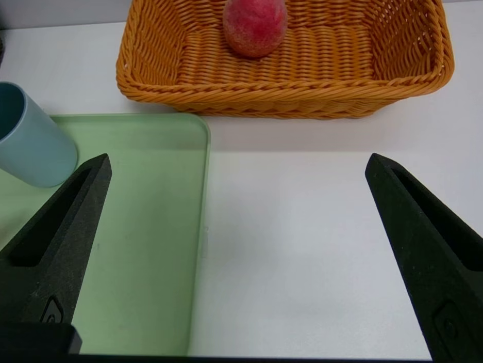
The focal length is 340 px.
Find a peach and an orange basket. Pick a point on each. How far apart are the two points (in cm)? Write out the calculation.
Peach: pixel (254, 21), depth ≈ 33.8 cm
Orange basket: pixel (362, 56), depth ≈ 37.6 cm
Offset across the image ≈ 12.9 cm
Depth offset = 37.6 - 33.8 = 3.8 cm
Total distance = sqrt(offset across the image^2 + depth offset^2) = sqrt(12.9^2 + 3.8^2) = 13.4 cm
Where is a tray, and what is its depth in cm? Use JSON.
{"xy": [133, 310], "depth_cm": 31.3}
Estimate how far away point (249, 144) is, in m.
0.370
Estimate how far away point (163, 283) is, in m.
0.319
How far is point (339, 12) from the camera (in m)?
0.388
